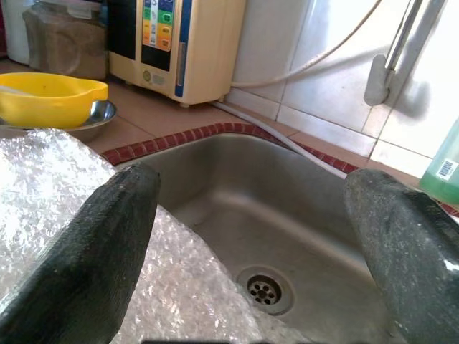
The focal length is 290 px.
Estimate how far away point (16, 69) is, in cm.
55.2
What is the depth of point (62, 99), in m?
0.314
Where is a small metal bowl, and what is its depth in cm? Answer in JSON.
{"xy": [102, 110], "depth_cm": 37.5}
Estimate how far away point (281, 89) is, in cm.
55.6
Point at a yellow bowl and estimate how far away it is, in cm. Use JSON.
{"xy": [59, 102], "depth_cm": 31.3}
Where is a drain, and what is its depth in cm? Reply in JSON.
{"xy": [268, 288], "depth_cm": 41.9}
